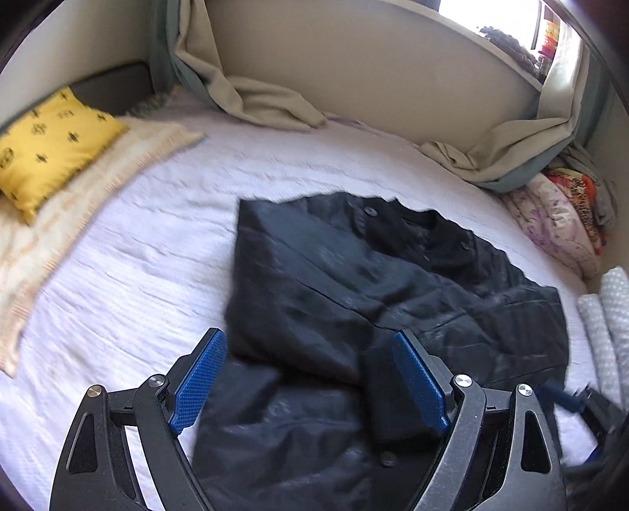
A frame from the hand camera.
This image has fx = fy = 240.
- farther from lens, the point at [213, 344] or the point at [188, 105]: The point at [188, 105].
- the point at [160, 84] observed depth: 62 cm.
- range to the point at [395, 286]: 26 cm.
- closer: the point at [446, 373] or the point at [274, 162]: The point at [446, 373].
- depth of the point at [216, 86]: 52 cm.
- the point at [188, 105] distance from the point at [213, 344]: 86 cm.
